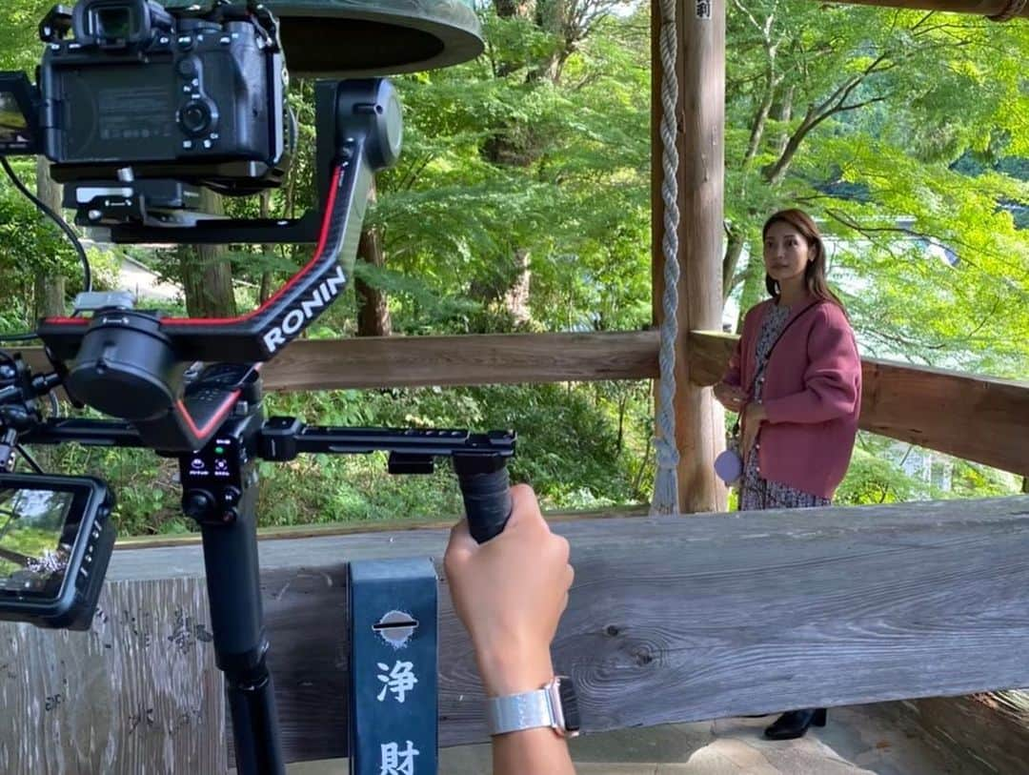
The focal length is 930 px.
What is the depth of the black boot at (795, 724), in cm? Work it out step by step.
Endpoints: (764, 730), (826, 721)
Real size ≈ 17.4 cm
Apparent size = sqrt((826 - 764)^2 + (730 - 721)^2) = 63 px
Distance from the camera = focal length * real size / apparent size = 930 * 17.4 / 63 = 256.9 cm
